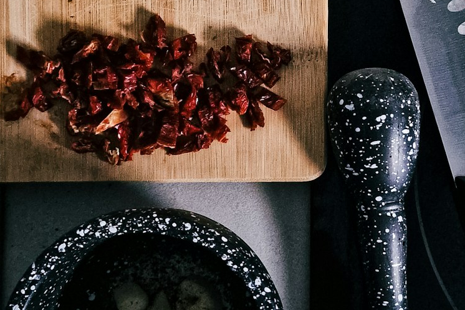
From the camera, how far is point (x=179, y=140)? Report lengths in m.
0.451 m or so.
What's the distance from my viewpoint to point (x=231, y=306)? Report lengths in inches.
Point (x=231, y=306) sits about 18.3 in away.
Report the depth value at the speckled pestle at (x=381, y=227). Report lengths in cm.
Roughly 44.8 cm from the viewpoint.
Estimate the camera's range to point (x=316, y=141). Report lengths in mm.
It's roughly 459 mm from the lens.
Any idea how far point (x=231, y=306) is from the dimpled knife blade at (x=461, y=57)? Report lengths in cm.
Close to 14.9 cm.
